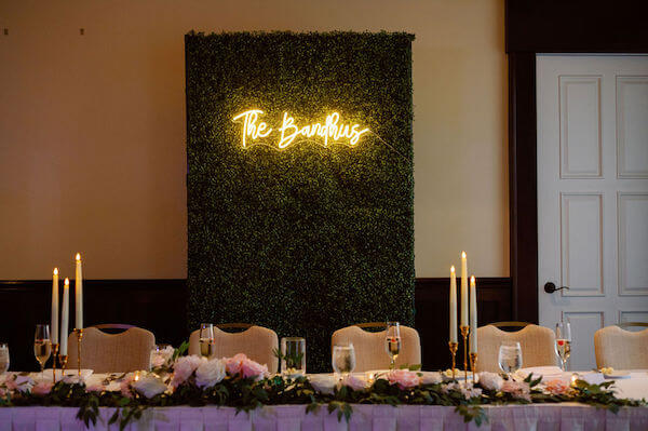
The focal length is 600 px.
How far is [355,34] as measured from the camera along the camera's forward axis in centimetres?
474

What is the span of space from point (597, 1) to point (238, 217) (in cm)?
367

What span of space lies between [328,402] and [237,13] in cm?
397

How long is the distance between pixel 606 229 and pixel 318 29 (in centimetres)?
310

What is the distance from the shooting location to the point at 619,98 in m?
5.32

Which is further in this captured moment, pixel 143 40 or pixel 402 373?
pixel 143 40

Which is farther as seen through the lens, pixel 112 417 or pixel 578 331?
pixel 578 331

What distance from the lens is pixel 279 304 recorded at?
4.65 metres

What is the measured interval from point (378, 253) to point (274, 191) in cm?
94

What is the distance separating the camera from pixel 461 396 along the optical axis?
7.47 ft

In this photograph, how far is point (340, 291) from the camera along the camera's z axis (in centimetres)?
467

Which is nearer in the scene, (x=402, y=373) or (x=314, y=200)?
(x=402, y=373)

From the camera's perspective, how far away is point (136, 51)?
5293 millimetres

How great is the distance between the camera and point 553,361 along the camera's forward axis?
139 inches

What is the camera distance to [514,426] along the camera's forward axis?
2.22m

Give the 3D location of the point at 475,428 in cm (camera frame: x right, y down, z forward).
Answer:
(56, 79, 221)

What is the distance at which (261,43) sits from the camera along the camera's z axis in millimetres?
4711

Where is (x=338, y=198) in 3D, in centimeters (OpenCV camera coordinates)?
(11, -14, 470)

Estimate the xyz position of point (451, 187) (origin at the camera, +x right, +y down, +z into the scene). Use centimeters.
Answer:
(114, -25, 532)

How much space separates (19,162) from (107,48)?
4.17 ft

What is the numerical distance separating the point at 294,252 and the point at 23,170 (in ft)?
8.51
